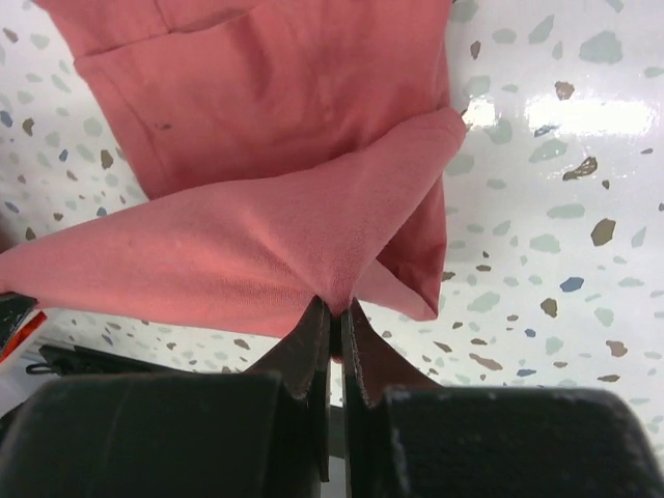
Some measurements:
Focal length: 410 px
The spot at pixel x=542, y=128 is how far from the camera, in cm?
22.9 centimeters.
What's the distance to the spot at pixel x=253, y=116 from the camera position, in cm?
26.5 centimeters.
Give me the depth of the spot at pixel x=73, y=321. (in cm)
53.1 centimeters.
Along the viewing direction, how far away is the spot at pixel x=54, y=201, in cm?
39.2 centimeters.
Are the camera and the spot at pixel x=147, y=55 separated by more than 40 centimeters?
No.
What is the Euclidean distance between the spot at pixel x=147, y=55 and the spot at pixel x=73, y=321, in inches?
16.2 inches.
